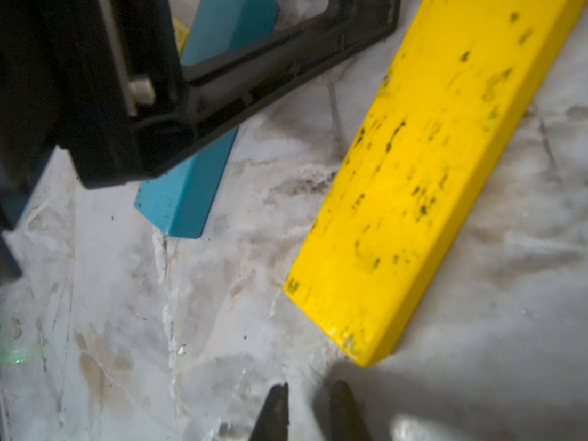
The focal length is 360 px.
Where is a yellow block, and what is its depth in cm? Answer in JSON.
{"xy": [504, 0], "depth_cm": 7.5}
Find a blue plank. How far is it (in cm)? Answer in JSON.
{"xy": [238, 11], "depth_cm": 12.5}
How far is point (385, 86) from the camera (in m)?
0.087
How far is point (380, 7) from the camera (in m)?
0.096
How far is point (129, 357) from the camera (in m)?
0.158
